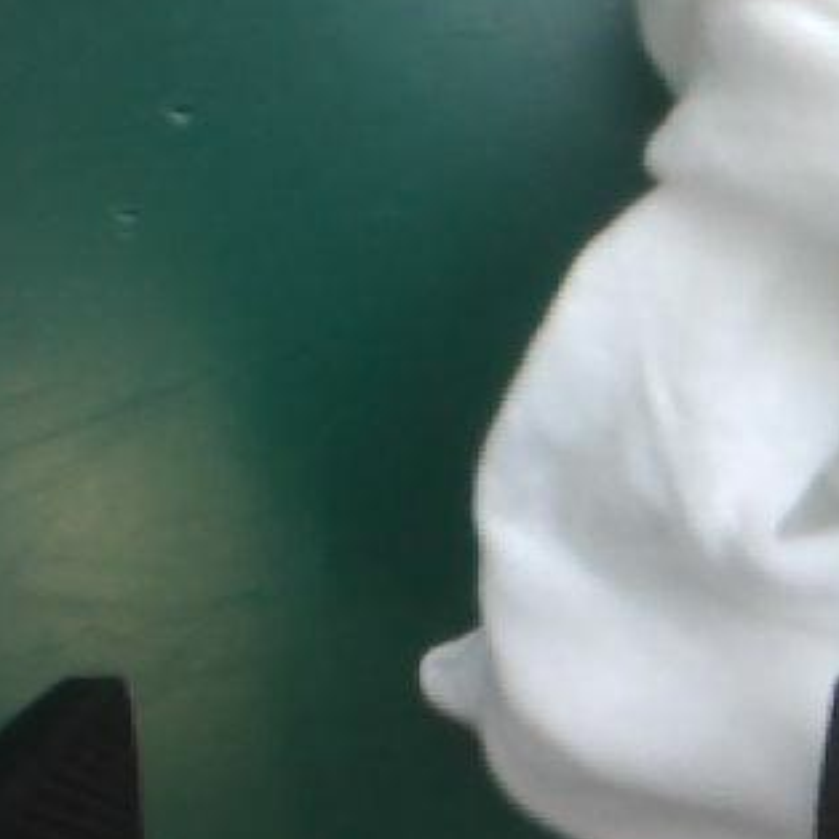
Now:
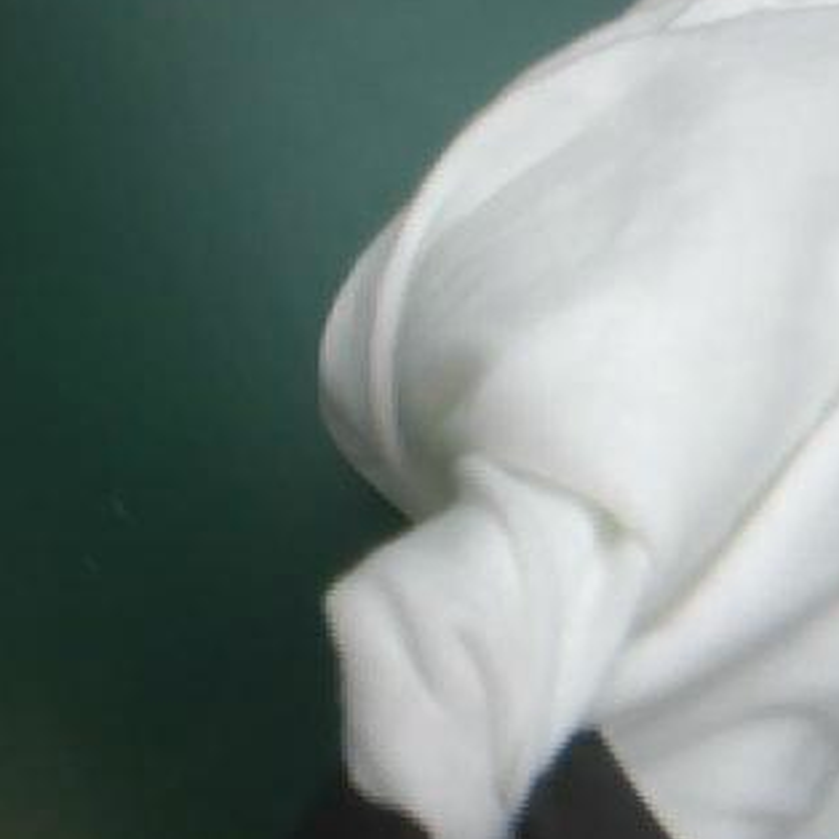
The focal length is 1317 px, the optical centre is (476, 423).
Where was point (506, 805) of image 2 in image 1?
moved
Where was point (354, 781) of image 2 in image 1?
on the gripper
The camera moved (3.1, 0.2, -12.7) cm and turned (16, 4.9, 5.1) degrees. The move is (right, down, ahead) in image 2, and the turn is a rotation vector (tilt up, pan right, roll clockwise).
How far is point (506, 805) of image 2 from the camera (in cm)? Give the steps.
In image 1: it moved, so can't triangulate
Depth ≈ 10.2 cm
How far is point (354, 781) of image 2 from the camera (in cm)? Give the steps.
In image 1: it moves with the camera, so can't triangulate
Depth ≈ 9.6 cm
